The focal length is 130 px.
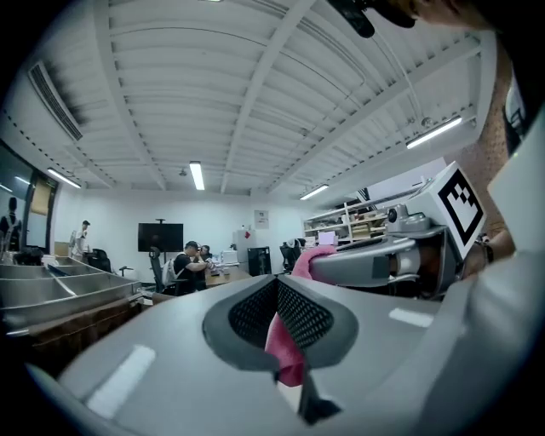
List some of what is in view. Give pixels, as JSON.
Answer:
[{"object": "cloth", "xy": [285, 358]}]

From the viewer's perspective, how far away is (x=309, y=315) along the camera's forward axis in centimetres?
6.5
